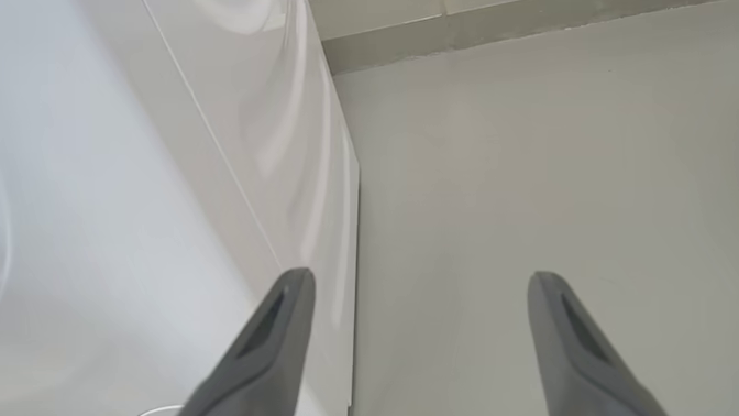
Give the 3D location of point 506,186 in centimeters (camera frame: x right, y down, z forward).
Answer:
(17.6, -2.7, 66.9)

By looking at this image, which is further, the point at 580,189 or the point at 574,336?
the point at 580,189

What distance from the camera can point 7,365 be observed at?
36.8cm

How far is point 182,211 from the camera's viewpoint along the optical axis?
280 millimetres

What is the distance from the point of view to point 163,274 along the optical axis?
0.309 metres

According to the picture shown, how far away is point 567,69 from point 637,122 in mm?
187

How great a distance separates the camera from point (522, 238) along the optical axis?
59.4 centimetres

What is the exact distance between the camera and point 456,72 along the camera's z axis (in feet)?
3.023

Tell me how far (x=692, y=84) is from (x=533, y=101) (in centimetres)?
22.5

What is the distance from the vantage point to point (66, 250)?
0.298 meters

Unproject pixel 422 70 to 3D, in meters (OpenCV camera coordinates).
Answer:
(0.099, -0.247, 0.957)

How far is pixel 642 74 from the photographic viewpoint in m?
0.790

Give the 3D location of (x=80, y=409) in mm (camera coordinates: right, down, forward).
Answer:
(-208, 147, 400)

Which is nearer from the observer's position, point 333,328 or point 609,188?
point 333,328

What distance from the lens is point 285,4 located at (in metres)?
0.502

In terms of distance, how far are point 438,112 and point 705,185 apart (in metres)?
0.389

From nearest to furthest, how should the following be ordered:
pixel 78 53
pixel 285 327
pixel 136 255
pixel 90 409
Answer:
1. pixel 285 327
2. pixel 78 53
3. pixel 136 255
4. pixel 90 409

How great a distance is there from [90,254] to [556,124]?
24.64 inches

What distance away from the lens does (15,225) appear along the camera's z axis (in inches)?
11.32

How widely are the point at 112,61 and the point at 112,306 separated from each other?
0.522 ft

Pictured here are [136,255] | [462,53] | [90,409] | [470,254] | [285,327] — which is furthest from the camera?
[462,53]

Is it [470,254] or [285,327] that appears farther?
[470,254]
